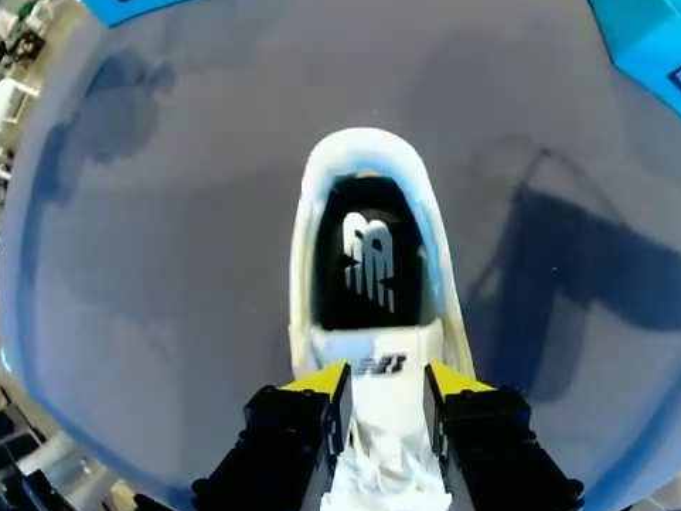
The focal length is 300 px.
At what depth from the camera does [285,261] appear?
221mm

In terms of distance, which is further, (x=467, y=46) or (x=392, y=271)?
(x=467, y=46)

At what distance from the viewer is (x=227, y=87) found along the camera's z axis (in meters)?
0.234

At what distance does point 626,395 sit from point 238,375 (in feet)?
1.308

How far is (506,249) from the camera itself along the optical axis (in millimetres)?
207

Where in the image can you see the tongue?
[381, 404]

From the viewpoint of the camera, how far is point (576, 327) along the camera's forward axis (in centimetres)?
19.7

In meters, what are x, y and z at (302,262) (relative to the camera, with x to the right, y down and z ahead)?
(-0.017, 0.003, 0.131)

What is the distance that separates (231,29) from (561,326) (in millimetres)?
441

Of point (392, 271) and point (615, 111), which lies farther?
point (615, 111)

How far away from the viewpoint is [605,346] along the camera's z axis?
7.58 inches

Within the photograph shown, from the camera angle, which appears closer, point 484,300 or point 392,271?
point 392,271

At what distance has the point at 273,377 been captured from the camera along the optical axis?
0.717 feet

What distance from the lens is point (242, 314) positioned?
0.223 m

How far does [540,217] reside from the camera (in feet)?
0.673

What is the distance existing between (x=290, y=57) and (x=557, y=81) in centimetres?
26.7

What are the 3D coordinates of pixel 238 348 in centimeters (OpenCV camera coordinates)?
(-8.4, 7.4, 22.2)

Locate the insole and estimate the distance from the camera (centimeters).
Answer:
(373, 261), 17.3 centimeters

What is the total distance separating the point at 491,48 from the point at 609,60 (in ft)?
0.651
